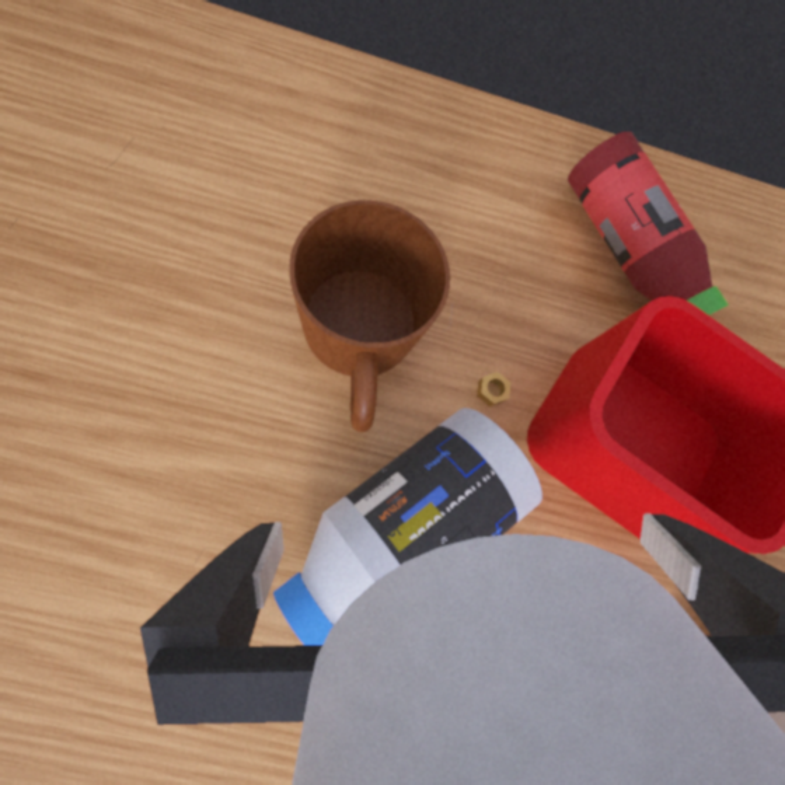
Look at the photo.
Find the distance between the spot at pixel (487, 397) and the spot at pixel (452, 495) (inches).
3.2
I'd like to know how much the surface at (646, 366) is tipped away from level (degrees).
89
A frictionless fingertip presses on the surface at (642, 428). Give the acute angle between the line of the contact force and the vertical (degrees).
0
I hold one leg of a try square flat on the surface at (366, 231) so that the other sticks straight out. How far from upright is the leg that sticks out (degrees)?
86
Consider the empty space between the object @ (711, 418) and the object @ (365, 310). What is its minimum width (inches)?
3.0
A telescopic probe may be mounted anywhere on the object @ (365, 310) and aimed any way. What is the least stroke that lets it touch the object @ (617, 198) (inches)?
4.8
